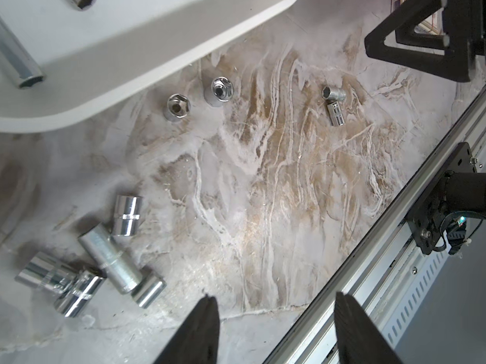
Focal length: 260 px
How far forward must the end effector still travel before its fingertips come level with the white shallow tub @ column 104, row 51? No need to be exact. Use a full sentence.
To be level with the white shallow tub @ column 104, row 51, the gripper must still advance 14 cm.

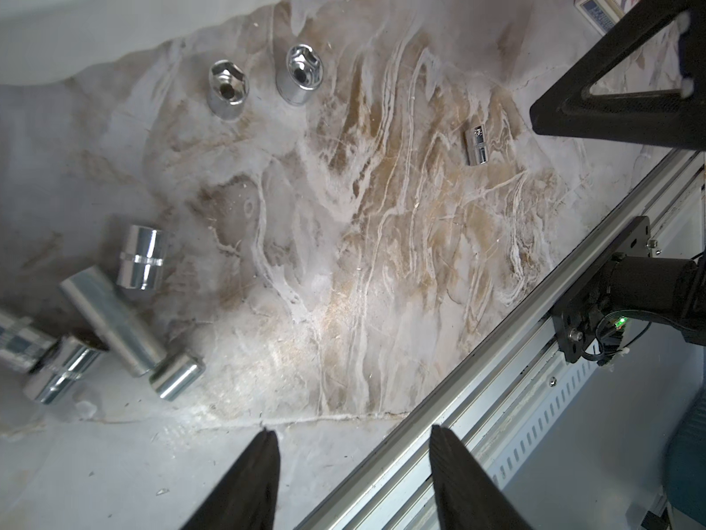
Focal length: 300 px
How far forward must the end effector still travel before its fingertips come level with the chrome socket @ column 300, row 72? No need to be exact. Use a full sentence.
To be level with the chrome socket @ column 300, row 72, the gripper must still advance 12 cm.

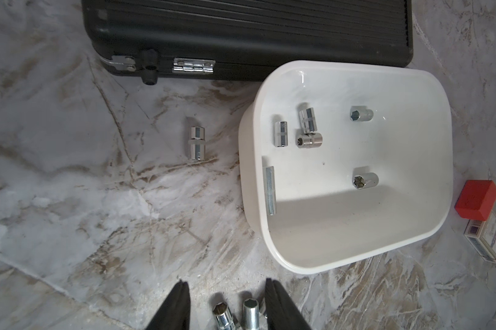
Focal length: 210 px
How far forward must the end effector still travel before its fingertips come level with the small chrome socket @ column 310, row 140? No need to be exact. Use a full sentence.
To be level with the small chrome socket @ column 310, row 140, the gripper must still advance 16 cm.

